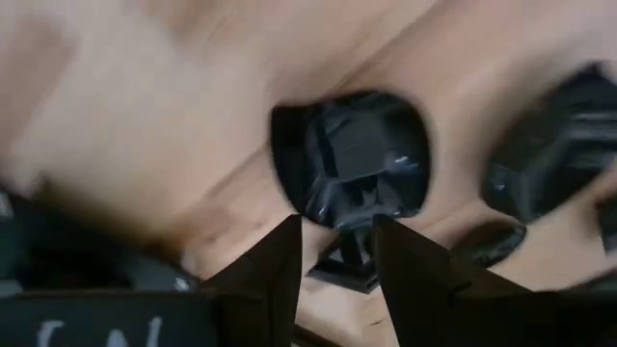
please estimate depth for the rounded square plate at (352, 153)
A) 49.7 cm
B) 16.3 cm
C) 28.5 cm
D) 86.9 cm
B)
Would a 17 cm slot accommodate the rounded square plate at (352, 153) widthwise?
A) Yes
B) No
A)
